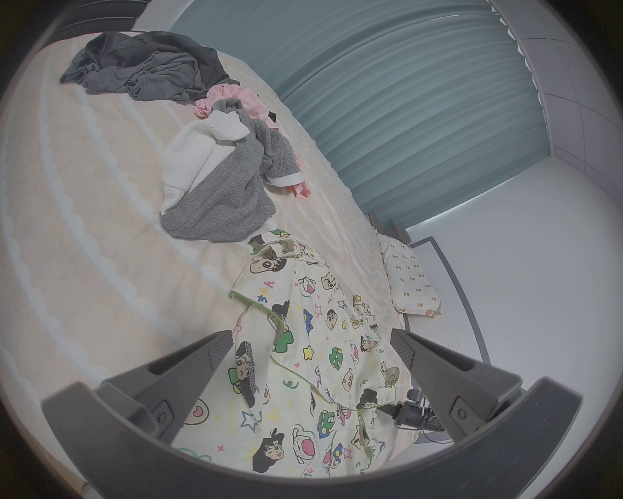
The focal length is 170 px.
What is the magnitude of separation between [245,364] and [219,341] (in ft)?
0.331

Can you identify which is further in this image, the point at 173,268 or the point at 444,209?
the point at 444,209

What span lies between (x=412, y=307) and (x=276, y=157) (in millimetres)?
1021

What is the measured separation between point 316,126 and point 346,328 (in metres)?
1.413

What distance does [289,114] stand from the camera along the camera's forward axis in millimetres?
826

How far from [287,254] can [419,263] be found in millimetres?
1379

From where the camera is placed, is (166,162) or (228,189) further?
(228,189)

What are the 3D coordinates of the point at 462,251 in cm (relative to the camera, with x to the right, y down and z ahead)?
(119.5, 1.6, 104.1)

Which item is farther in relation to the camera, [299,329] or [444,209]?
[444,209]

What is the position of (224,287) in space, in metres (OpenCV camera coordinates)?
(-0.105, 0.047, 0.189)

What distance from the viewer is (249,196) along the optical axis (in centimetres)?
24.9

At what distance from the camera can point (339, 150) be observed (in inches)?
49.53

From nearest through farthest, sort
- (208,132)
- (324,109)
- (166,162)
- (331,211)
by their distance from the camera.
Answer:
(166,162) < (208,132) < (331,211) < (324,109)

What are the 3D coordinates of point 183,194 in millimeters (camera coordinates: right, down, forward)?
(-139, -60, 152)

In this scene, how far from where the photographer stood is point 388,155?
1216 millimetres

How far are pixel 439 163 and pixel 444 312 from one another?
122.5cm

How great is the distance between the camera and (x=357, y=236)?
0.804 meters

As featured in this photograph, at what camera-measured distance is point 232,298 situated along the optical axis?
192 mm

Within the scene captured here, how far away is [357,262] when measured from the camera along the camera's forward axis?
0.631 m

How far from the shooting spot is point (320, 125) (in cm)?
114.9

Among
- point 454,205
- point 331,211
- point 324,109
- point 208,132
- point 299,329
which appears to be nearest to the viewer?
point 208,132

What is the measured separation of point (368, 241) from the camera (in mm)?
968

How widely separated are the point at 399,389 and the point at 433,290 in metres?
0.700
